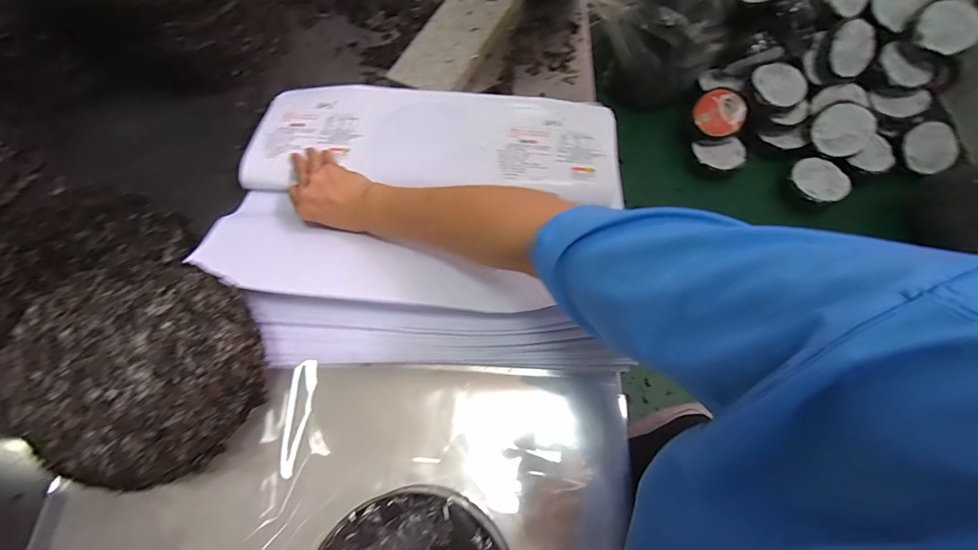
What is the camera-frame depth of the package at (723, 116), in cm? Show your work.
Edge pixels: (692, 112), (748, 112)
True size across the view: about 17.4 cm
Apparent size = 748 - 692 = 56 px
Focal length: about 420 px
Distance from the camera = focal length * true size / apparent size = 420 * 17.4 / 56 = 130.5 cm
